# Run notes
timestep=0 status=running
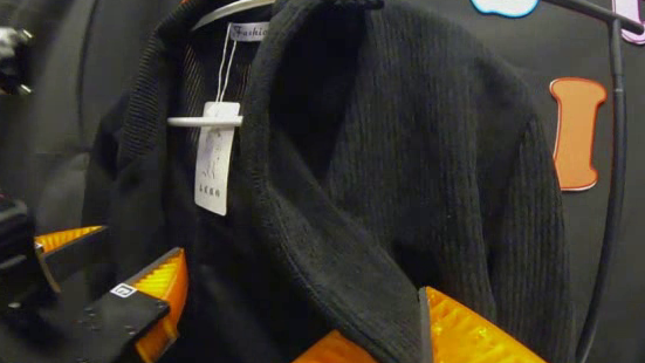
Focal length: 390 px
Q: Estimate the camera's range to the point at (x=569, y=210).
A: 803 mm.
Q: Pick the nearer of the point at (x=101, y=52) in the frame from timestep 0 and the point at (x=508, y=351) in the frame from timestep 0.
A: The point at (x=508, y=351) in the frame from timestep 0.
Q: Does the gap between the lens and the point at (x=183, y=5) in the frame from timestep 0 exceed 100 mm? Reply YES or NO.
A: YES.
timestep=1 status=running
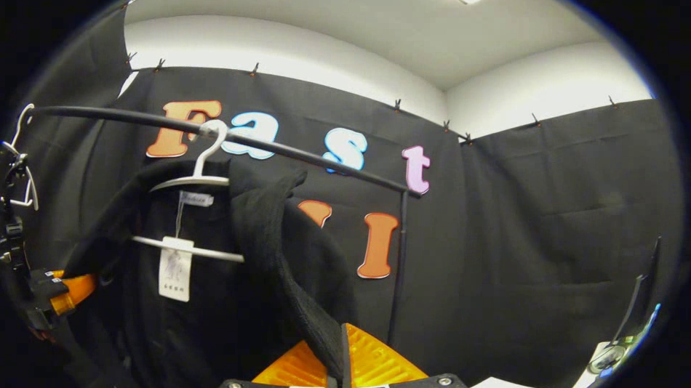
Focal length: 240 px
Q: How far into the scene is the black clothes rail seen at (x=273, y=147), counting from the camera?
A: 344 mm.
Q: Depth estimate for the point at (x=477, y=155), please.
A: 1369 mm.
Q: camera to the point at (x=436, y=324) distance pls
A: 1020 mm.
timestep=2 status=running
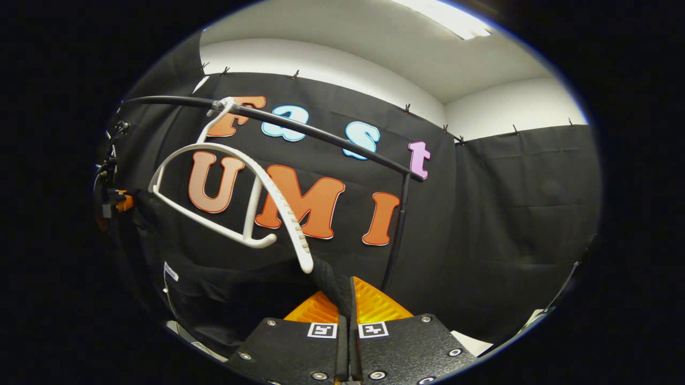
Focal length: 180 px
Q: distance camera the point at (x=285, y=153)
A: 784 mm.
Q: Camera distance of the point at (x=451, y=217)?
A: 1056 mm.
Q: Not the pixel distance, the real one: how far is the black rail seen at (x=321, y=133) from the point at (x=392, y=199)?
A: 731 mm.
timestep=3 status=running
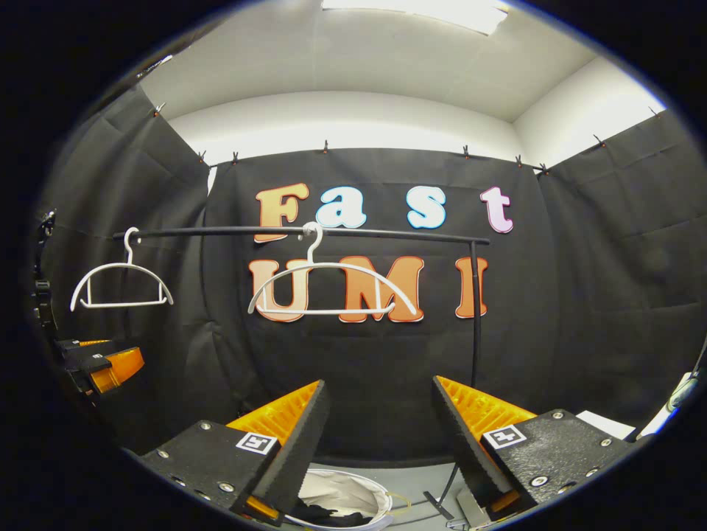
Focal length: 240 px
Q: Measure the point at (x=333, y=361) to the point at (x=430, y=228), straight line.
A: 845 mm.
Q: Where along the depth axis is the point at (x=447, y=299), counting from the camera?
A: 1024 mm.
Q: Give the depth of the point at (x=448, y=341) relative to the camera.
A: 992 mm.
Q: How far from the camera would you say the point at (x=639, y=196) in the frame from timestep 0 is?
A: 754 mm.
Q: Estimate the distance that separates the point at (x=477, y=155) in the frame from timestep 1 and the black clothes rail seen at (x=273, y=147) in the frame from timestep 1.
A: 1447 mm.
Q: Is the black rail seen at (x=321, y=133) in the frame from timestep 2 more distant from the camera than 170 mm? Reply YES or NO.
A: YES.
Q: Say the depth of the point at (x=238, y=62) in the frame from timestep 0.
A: 288 mm.
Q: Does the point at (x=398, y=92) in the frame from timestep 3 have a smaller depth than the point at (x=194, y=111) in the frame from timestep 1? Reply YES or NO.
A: NO.
